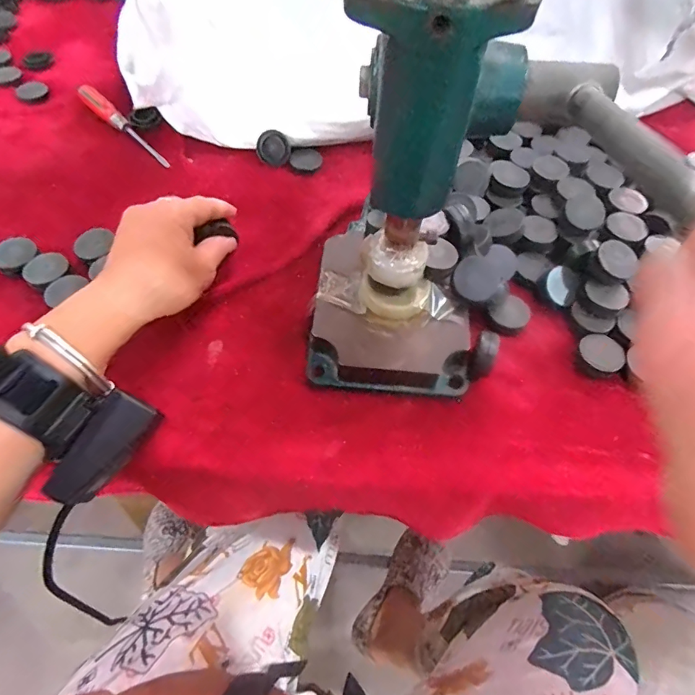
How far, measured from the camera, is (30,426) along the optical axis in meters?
0.24

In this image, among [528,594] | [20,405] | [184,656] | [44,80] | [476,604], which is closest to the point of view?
[20,405]

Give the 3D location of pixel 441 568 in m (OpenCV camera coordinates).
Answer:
(0.157, 0.369, 0.739)

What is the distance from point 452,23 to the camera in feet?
0.55

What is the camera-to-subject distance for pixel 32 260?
0.36 m

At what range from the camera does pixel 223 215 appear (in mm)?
352

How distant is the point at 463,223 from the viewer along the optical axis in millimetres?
341

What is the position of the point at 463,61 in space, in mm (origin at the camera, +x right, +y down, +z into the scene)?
(48, -118, 182)

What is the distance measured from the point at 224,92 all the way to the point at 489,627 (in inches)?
23.96

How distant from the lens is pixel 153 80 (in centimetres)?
41.7

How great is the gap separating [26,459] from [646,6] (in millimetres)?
722

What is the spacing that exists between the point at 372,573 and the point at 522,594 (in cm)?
50.4

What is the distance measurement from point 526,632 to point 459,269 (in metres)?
0.32

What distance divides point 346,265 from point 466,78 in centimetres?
16.8

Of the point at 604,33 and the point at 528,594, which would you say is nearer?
the point at 528,594

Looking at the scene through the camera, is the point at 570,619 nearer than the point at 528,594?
Yes

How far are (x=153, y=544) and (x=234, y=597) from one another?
1.348 ft

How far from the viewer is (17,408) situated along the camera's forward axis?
239mm

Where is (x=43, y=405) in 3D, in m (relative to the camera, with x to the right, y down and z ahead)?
(-0.169, 0.032, 0.246)

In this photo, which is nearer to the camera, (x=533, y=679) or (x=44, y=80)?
(x=533, y=679)

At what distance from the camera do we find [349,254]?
0.34 metres

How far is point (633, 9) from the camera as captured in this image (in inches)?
19.65

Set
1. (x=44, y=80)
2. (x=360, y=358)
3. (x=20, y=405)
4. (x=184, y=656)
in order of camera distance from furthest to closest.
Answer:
(x=44, y=80) > (x=184, y=656) > (x=360, y=358) > (x=20, y=405)
